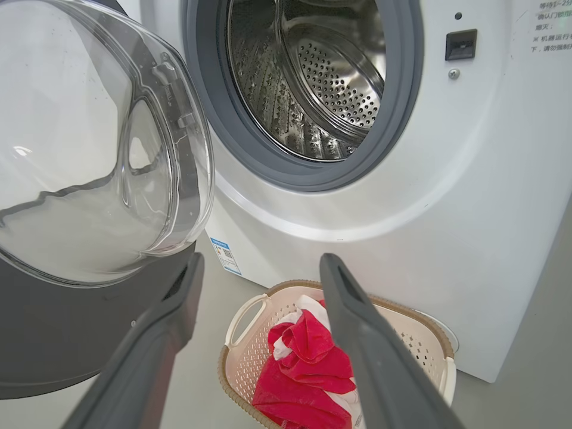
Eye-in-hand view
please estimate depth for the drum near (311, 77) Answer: The depth is 605 mm.
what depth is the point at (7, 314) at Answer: The camera is 187 mm from the point at (7, 314).
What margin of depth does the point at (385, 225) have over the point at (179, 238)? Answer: 76 mm.
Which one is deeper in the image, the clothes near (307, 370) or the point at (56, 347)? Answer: The clothes near (307, 370).
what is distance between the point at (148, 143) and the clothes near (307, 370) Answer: 358 mm or so.
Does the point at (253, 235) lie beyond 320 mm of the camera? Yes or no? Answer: Yes.
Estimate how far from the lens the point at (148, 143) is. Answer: Depth: 293 mm.
